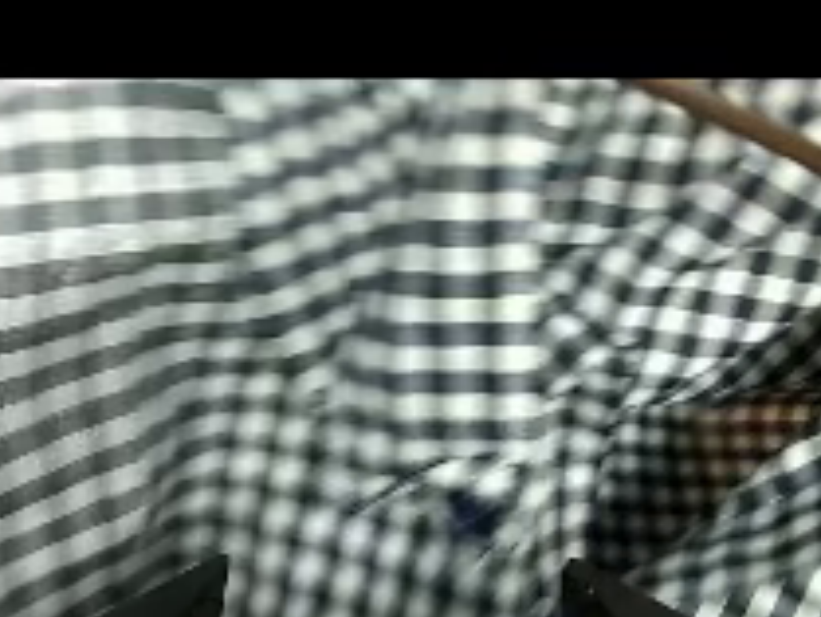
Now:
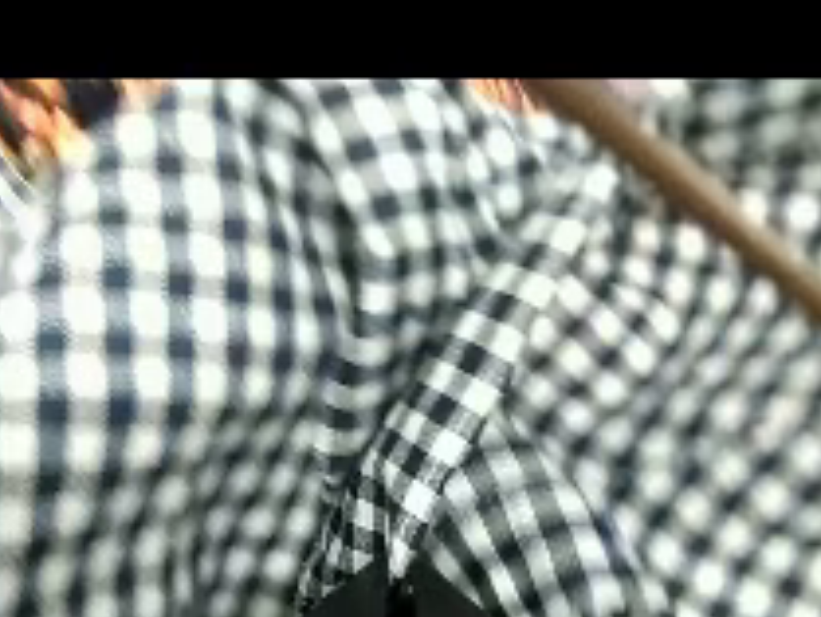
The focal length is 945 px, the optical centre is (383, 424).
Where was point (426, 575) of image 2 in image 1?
on the gripper
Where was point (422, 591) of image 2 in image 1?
on the gripper
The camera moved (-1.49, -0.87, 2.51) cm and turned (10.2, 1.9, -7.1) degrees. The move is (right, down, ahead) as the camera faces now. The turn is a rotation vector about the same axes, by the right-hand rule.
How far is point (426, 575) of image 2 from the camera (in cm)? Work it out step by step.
In image 1: it moves with the camera, so can't triangulate
Estimated depth: about 15.4 cm
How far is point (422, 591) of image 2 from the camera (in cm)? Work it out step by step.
In image 1: it moves with the camera, so can't triangulate
Estimated depth: about 14.7 cm
